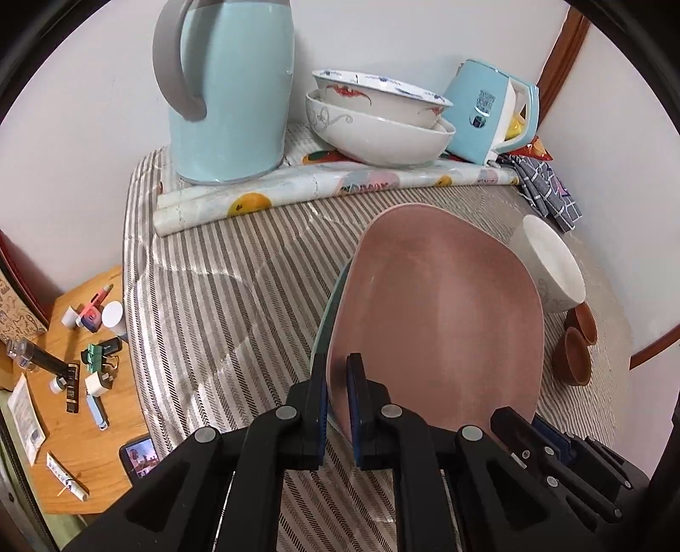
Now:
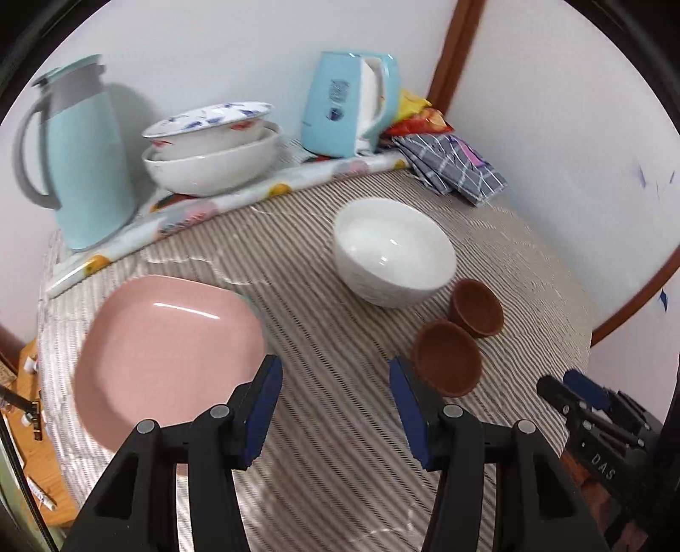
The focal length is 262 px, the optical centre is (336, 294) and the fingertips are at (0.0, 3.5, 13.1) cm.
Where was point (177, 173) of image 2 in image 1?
[370, 131]
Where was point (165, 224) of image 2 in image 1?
[348, 181]
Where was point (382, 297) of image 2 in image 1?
[551, 302]
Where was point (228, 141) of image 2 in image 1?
[420, 118]
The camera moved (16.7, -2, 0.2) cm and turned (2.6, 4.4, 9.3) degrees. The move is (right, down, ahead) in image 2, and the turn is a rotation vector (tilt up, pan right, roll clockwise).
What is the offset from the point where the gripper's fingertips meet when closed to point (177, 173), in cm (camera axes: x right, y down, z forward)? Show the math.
Match in image 1: (370, 131)
Lens distortion: too large to triangulate
Depth by eye ≈ 22.6 cm
Right of the camera ≈ -17.5 cm
Down from the camera ≈ -13.4 cm
From the fingertips = (right, down, depth) - fingertips = (-17.5, -13.4, 22.6) - (0.0, 3.5, 13.1) = (-17.5, -16.9, 9.5) cm
Is that point where the fingertips would close? no
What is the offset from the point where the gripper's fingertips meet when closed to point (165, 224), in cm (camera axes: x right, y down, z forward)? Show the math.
Match in image 1: (348, 181)
Lens distortion: too large to triangulate
Depth by eye ≈ 23.9 cm
Right of the camera ≈ -19.1 cm
Down from the camera ≈ -7.8 cm
From the fingertips = (right, down, depth) - fingertips = (-19.1, -7.8, 23.9) - (0.0, 3.5, 13.1) = (-19.1, -11.3, 10.8) cm
Is that point where the fingertips would close? no
